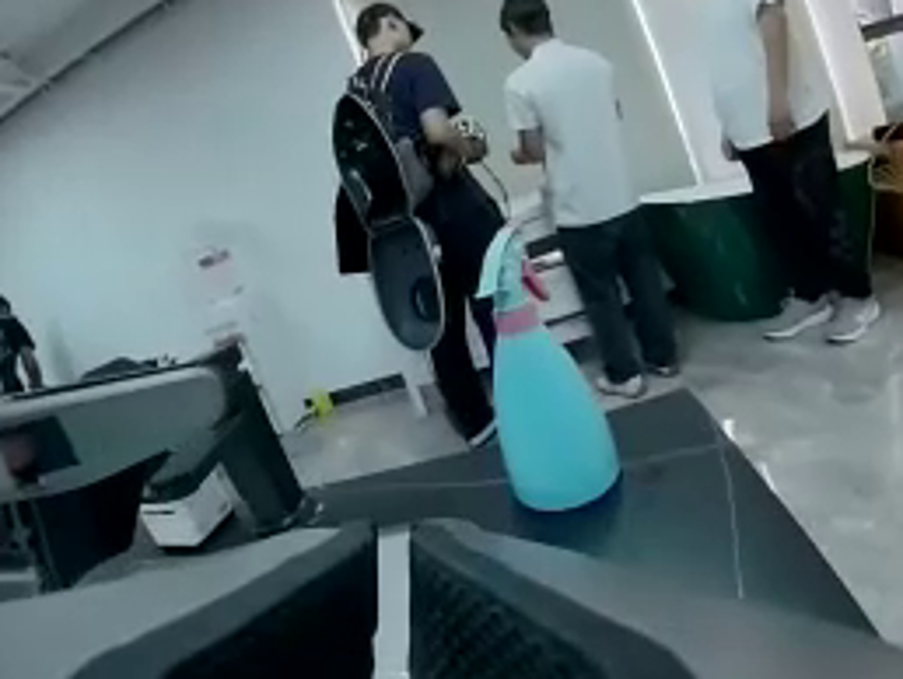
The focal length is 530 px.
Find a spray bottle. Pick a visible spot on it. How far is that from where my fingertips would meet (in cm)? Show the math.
Where the fingertips would meet: pixel (353, 511), depth ≈ 10.7 cm
Spray bottle: pixel (558, 439), depth ≈ 36.8 cm
Ahead = object depth - fingertip depth = 36.8 - 10.7 = 26.1 cm
Right of the fingertips ≈ 13.3 cm
Down from the fingertips ≈ 7.7 cm
Distance = √(ahead² + right² + down²) = √(26.1² + 13.3² + 7.7²) = 30.3 cm
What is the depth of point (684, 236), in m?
2.275
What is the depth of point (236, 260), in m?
3.205
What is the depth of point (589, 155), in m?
1.827
